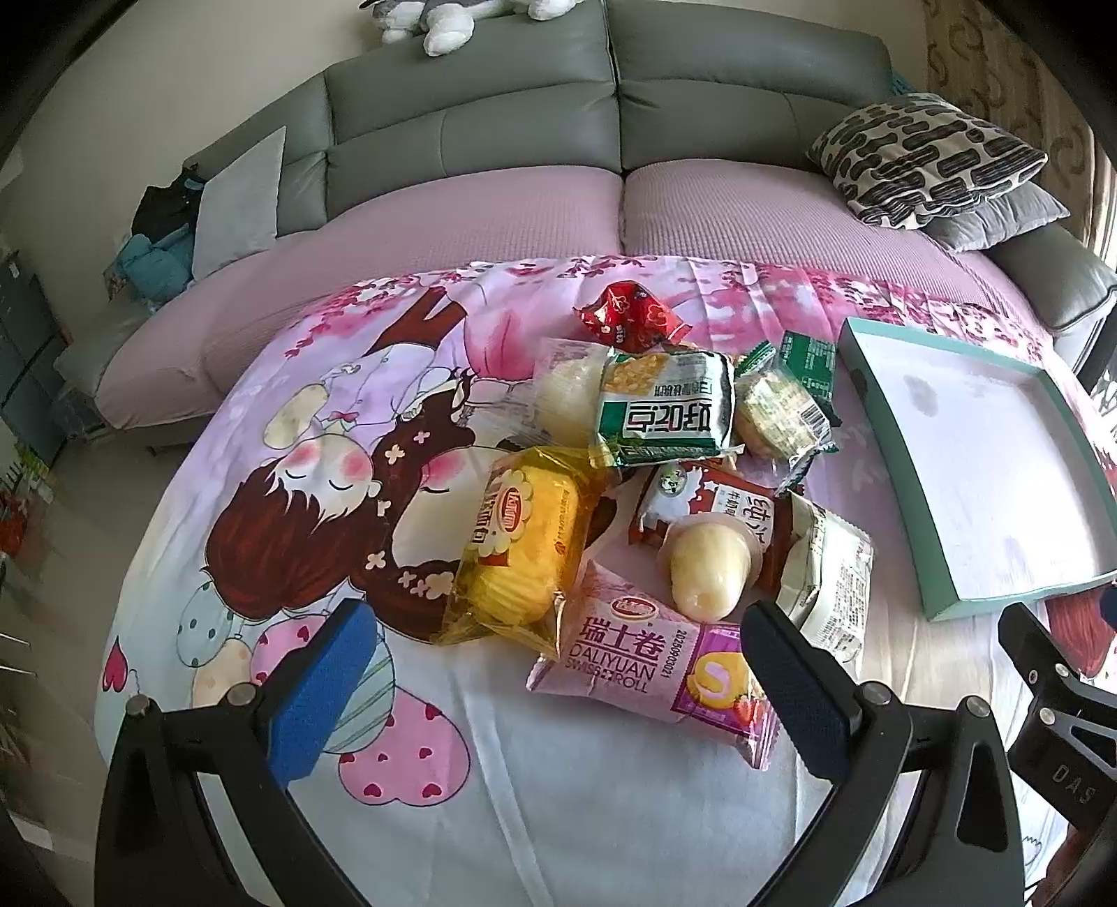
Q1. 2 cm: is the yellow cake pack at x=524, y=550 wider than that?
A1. Yes.

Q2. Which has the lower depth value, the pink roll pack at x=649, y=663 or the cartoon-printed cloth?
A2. The pink roll pack.

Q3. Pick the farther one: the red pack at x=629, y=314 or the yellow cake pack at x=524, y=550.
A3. The red pack.

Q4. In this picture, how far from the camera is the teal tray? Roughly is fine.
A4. 20 cm.

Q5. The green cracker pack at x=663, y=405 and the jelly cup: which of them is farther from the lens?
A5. The green cracker pack.

